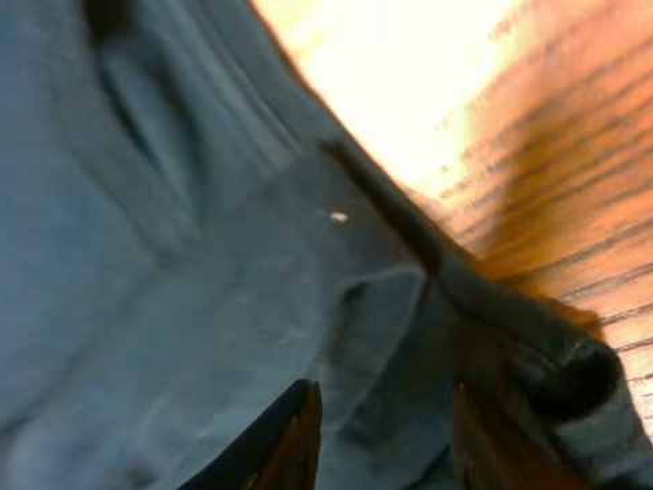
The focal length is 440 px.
[INFO] the cloth seen at <168, 286> left-right relation to gripper: left
[INFO] gripper advance to level with the cloth seen at <168, 286>: 3.6 centimetres
